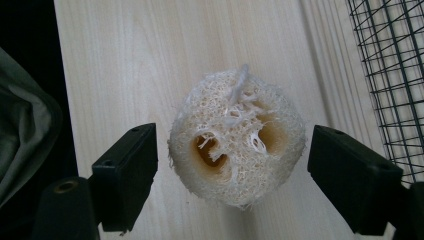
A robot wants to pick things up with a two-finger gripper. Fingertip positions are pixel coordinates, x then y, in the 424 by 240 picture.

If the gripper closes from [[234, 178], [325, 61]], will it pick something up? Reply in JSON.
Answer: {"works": false, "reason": "finger_hits_object"}

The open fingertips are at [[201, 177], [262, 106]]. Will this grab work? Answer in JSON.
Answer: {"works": false, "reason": "too_narrow"}

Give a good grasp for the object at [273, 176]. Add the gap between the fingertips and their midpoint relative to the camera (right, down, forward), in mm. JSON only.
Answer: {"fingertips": [[185, 201], [278, 83]], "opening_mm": 84, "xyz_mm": [11, 12, 121]}

